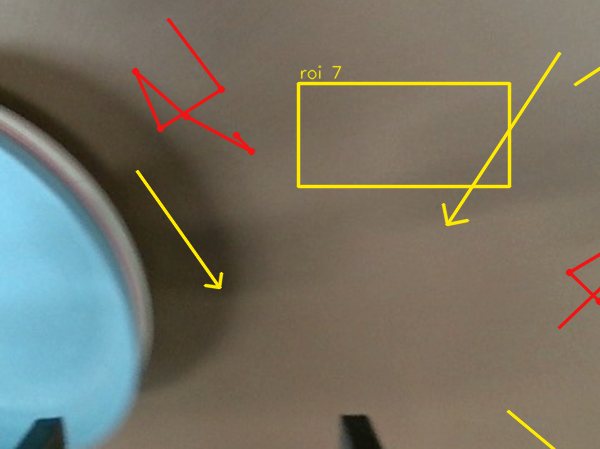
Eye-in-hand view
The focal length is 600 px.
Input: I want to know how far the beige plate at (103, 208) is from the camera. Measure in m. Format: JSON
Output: {"result_m": 0.235}
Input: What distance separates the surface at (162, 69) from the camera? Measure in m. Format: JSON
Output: {"result_m": 0.220}
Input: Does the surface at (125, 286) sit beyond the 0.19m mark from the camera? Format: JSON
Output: {"result": true}
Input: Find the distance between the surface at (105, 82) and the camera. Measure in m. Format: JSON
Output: {"result_m": 0.225}
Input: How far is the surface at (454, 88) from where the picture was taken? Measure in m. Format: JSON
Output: {"result_m": 0.210}
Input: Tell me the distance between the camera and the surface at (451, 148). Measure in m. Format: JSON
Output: {"result_m": 0.221}
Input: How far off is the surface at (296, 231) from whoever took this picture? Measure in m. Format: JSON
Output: {"result_m": 0.249}
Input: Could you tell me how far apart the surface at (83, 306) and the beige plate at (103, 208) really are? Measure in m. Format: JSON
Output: {"result_m": 0.056}
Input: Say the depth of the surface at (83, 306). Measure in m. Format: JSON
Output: {"result_m": 0.264}
